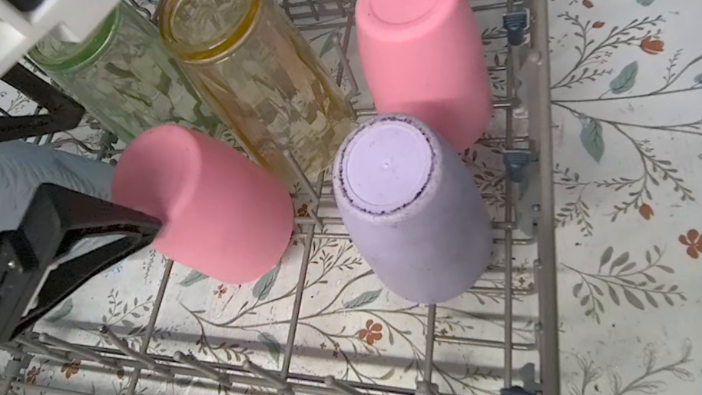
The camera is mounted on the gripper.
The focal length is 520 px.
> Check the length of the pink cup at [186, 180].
approx. 11.4 centimeters
